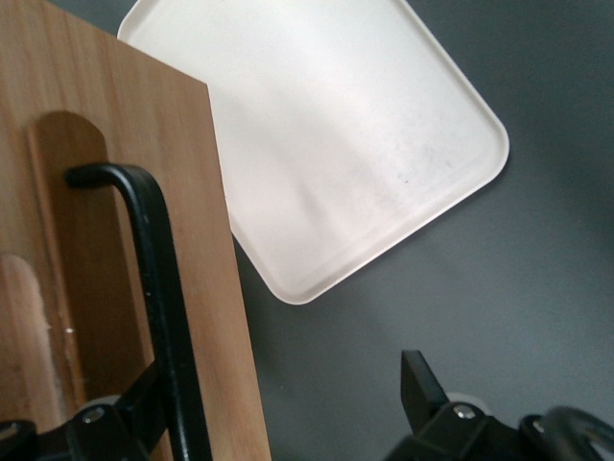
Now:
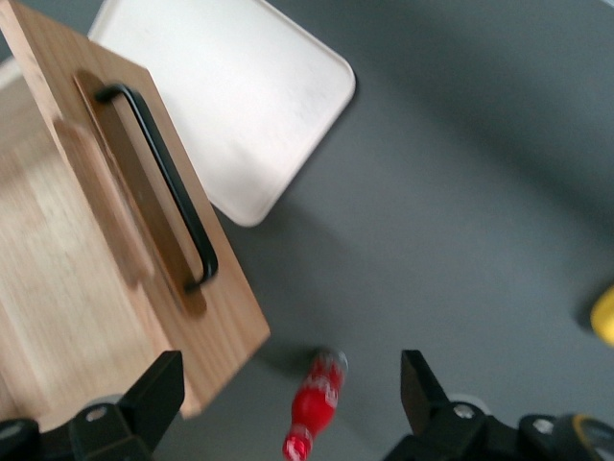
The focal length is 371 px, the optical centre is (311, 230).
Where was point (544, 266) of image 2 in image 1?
out of view
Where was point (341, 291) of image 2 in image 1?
[387, 427]
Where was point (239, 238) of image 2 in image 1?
[272, 310]
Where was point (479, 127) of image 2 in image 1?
out of view
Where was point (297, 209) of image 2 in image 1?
[363, 300]
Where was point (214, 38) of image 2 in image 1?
[314, 36]
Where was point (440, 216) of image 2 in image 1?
[570, 389]
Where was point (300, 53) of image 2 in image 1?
[435, 92]
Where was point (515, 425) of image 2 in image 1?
on the gripper
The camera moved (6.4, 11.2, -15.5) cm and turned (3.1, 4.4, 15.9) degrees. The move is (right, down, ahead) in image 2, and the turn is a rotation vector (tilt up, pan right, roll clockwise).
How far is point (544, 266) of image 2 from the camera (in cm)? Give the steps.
Match in image 1: out of view, so can't triangulate
Depth by eye: about 46.8 cm
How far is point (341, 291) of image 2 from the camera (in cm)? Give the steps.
Match in image 1: (387, 427)
Lens distortion: small
With the camera's turn undone = (387, 427) rotated by (-3.1, -4.4, -15.9) degrees = (414, 424)
Disparity in y = 424 - 291 = 133 px
Pixels from centre = 424 - 230 = 194 px
Depth = (focal length * move down - pixels from centre * move ahead) / disparity = (371 * 11.2 - 194 * (-15.5)) / 133 = (4155.2 - (-3007)) / 133 = 7162.2 / 133 = 53.9 cm
